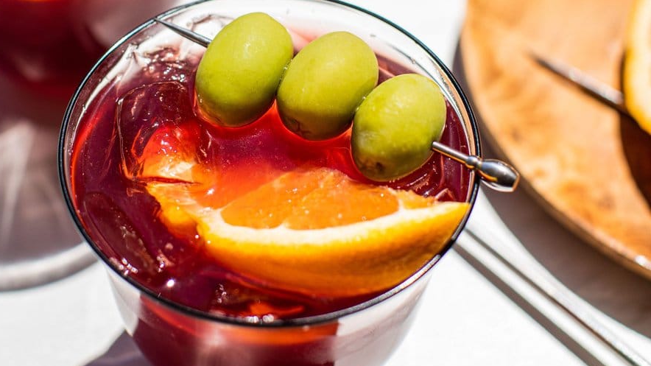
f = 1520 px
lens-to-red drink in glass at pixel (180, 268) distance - 33.8cm
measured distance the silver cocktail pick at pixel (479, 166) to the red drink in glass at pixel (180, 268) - 7.0cm
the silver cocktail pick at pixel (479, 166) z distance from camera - 33.8cm
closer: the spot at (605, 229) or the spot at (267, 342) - the spot at (267, 342)
